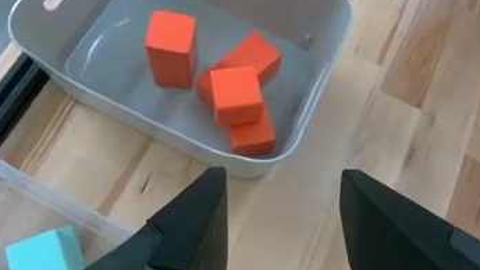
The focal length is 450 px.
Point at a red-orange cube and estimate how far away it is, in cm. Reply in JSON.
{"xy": [171, 41], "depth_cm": 29.9}
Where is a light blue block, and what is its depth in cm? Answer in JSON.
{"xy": [48, 253], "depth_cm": 25.5}
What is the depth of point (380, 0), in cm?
40.3
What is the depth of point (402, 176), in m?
0.343
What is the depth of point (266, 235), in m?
0.318
